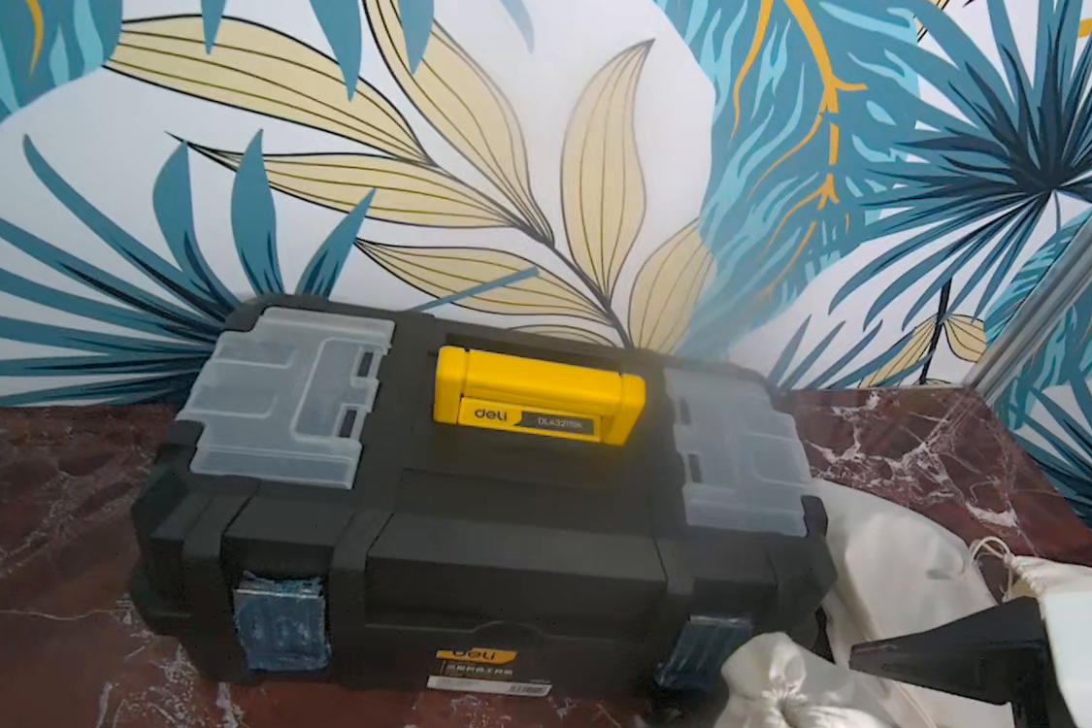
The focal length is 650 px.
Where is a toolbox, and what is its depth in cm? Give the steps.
Position in the image: (435, 503)
Edges: (148, 484), (825, 515)
Apparent size = √((825 - 148)² + (515 - 484)²) = 678 px
True size ≈ 38.8 cm
Distance = focal length × true size / apparent size = 650 × 38.8 / 678 = 37.2 cm
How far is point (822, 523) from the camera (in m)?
0.42
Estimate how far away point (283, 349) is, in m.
0.40
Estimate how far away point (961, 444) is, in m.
0.83
